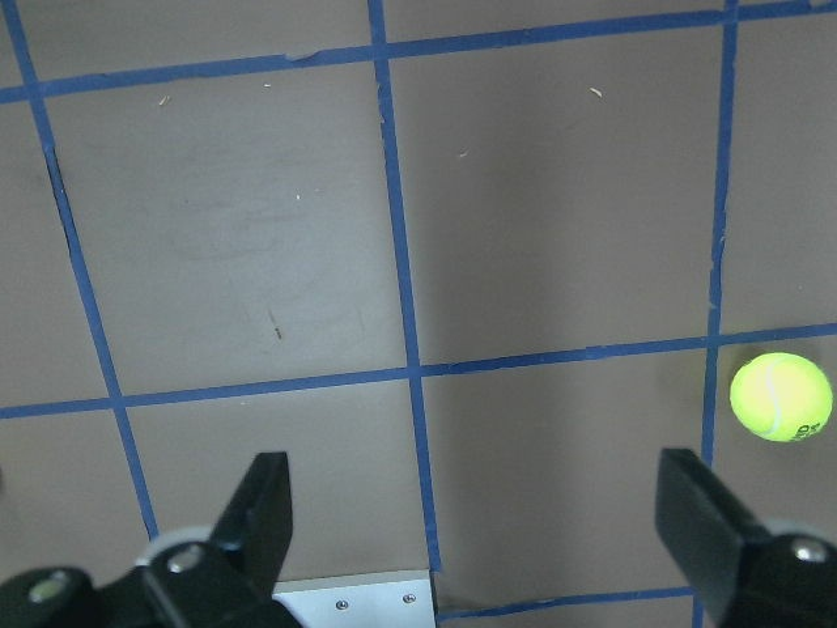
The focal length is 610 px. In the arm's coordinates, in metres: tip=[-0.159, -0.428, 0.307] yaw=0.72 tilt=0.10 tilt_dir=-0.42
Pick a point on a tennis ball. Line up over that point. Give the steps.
Tennis ball: at (780, 391)
Going straight down, the gripper lands at: (436, 242)
Gap right in the picture ≈ 0.247 m
Gap up in the picture ≈ -0.106 m
Picture right, in the arm's axes = (cos(yaw), sin(yaw)) = (cos(0.72), sin(0.72)) = (0.752, 0.659)
Picture up, in the arm's axes = (-sin(yaw), cos(yaw)) = (-0.659, 0.752)
Move = gap right × picture right + gap up × picture up = 0.247 × (0.752, 0.659) + (-0.106) × (-0.659, 0.752) = (0.256, 0.083) m
Goal = tip + move = (-0.159, -0.428) + (0.256, 0.083) = (0.097, -0.345) m
Length of the move = √(0.256² + 0.083²) = 0.269 m
Lined up before the move (within 0.02 m)? 0.269 ≥ 0.02, so no
